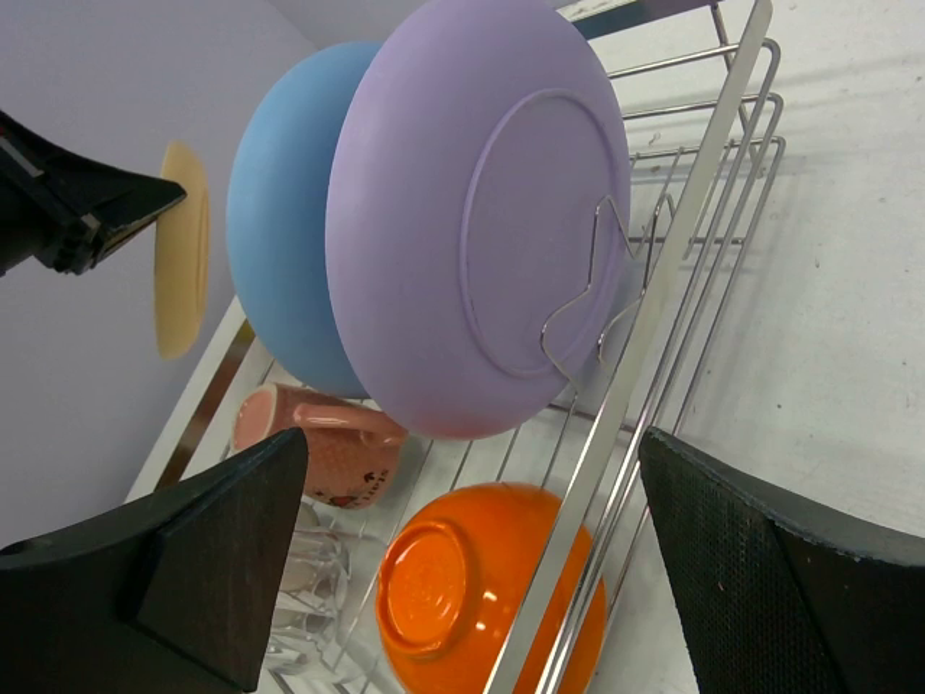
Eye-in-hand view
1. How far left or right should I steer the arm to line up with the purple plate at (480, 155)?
Right by 0.004 m.
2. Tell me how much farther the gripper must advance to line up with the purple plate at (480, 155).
0.099 m.
